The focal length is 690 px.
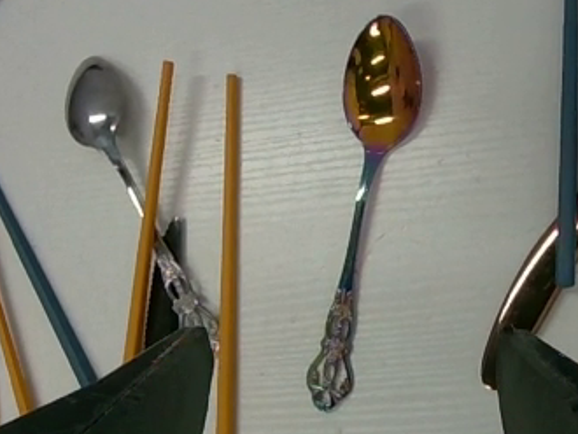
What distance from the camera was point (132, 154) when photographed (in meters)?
0.34

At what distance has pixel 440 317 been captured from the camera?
27.5 cm

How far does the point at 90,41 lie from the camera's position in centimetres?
35.9

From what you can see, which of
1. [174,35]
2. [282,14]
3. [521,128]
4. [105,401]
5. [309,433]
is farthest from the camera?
[174,35]

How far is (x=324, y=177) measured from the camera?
11.85 inches

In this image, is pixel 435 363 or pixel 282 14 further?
pixel 282 14

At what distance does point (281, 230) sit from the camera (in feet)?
1.01

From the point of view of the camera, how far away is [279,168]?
1.018ft

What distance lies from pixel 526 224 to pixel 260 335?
0.407 feet

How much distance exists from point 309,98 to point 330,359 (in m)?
0.11

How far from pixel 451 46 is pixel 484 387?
14.0 centimetres

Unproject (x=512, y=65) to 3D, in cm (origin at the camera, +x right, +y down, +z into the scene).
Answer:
(9.0, -6.1, 27.3)

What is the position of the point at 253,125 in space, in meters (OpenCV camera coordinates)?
(-0.016, -0.041, 0.317)

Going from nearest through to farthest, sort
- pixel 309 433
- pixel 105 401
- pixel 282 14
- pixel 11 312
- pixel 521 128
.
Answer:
pixel 105 401
pixel 521 128
pixel 309 433
pixel 282 14
pixel 11 312

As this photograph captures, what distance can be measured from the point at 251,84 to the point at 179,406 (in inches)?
8.53

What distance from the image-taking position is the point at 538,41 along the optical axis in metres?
0.27

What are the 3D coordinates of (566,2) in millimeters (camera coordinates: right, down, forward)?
(108, -84, 263)

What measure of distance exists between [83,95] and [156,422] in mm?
260

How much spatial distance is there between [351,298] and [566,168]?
0.331 ft

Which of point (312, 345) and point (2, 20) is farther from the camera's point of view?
point (2, 20)

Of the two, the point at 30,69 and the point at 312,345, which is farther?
the point at 30,69

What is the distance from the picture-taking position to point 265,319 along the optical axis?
306mm

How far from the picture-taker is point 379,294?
28.6 centimetres
